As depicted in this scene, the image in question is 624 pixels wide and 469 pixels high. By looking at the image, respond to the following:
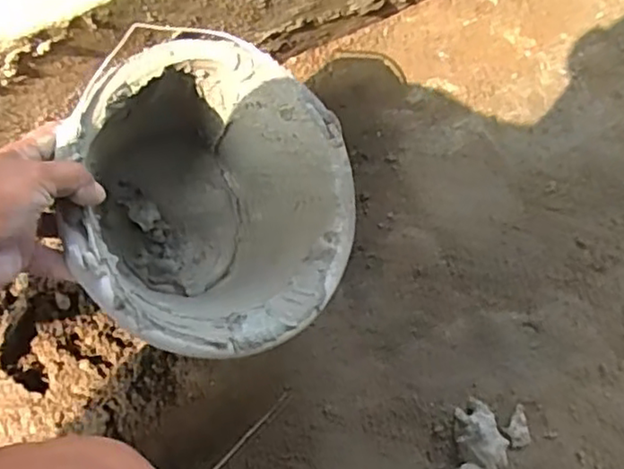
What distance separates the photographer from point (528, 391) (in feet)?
2.208

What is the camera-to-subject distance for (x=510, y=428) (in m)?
0.658

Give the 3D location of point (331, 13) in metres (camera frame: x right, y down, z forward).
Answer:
(0.022, -0.249, 0.742)

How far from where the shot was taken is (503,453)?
0.637 meters

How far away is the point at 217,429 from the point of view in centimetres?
65.3

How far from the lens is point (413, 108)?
2.564 feet

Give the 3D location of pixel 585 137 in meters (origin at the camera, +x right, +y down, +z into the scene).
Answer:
(0.311, -0.110, 0.766)

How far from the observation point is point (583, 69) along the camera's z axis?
0.801 metres

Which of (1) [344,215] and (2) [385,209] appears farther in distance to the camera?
(2) [385,209]

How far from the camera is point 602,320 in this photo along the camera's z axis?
69.8cm

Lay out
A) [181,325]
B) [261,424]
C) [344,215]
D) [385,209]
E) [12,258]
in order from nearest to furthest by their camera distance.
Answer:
[12,258] < [181,325] < [344,215] < [261,424] < [385,209]

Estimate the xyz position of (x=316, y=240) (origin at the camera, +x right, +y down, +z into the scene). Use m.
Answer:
(0.003, 0.005, 0.599)

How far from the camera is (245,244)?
69.1 centimetres

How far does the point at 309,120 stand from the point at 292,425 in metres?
0.297

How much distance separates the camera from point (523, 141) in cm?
76.0

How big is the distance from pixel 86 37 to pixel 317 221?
0.852ft

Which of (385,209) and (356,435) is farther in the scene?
(385,209)

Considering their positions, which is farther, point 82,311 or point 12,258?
point 82,311

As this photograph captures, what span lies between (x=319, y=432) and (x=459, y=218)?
272 mm

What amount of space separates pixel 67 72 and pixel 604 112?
1.942 ft

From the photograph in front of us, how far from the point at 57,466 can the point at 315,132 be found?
364 millimetres

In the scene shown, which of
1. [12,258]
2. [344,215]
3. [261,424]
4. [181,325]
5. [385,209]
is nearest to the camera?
[12,258]

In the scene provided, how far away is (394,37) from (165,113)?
340 millimetres
